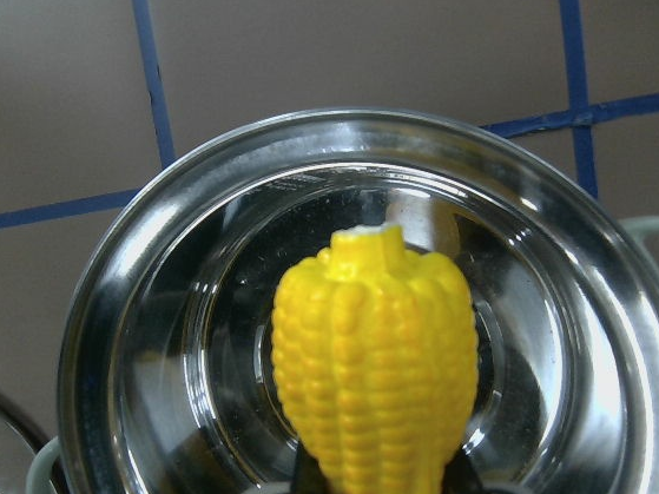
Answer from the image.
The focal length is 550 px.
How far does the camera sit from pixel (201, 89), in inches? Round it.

13 inches.

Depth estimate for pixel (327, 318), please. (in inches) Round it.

5 inches.

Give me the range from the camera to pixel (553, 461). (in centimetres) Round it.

23 centimetres.

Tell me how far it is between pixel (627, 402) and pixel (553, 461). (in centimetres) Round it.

5 centimetres.

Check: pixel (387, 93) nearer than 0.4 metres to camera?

Yes.

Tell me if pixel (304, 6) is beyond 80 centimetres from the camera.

No.

